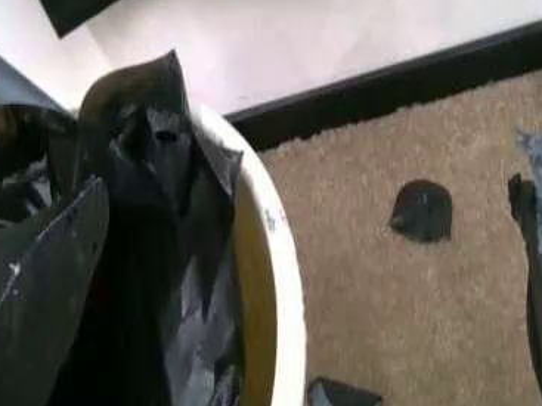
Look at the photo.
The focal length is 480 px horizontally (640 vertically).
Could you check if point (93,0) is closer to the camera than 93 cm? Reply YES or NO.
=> YES
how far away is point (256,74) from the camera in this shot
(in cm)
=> About 54.5 cm.
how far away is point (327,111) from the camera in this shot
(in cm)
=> I'd estimate 58.0 cm.
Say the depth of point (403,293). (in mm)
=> Around 488 mm.
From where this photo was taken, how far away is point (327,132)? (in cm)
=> Point (327,132) sits about 59.8 cm away.
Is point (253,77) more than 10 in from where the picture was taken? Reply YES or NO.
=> YES
